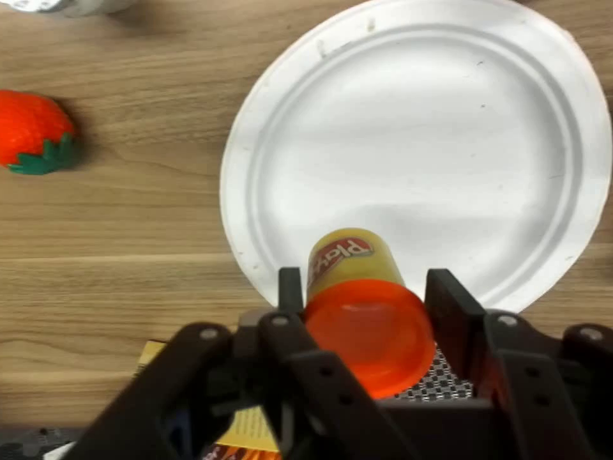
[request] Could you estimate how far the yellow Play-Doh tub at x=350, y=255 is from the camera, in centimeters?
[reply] 18.0cm
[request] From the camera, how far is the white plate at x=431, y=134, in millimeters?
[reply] 274mm
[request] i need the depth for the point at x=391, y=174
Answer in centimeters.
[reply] 28.5cm
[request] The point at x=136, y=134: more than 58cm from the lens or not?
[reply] no
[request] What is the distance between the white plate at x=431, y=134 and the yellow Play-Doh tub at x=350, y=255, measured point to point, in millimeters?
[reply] 126mm
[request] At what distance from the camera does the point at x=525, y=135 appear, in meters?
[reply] 0.267m
